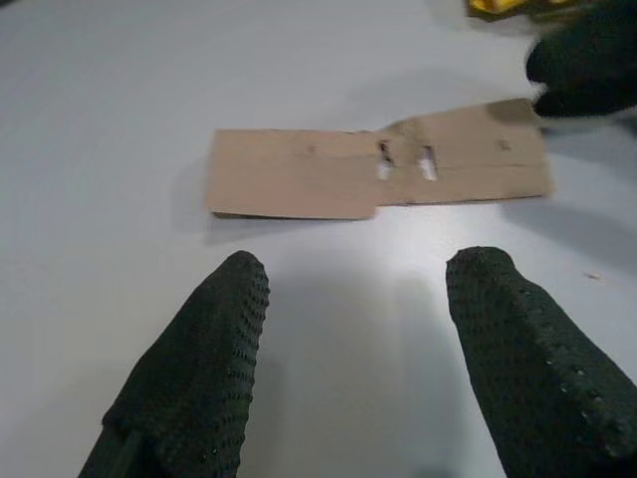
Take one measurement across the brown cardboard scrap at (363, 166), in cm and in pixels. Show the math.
Real size ≈ 17.0 cm
Edges: (208, 182), (542, 148)
Size in the image = sqrt((542 - 208)^2 + (182 - 148)^2) = 336 px
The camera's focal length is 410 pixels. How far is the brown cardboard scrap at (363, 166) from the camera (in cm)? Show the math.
Distance from the camera = focal length * real size / size in the image = 410 * 17.0 / 336 = 20.7 cm
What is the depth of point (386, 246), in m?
0.18
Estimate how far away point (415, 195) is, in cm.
19.6
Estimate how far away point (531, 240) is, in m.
0.17
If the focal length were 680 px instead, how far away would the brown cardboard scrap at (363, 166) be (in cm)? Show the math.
Distance from the camera = focal length * real size / size in the image = 680 * 17.0 / 336 = 34.4 cm
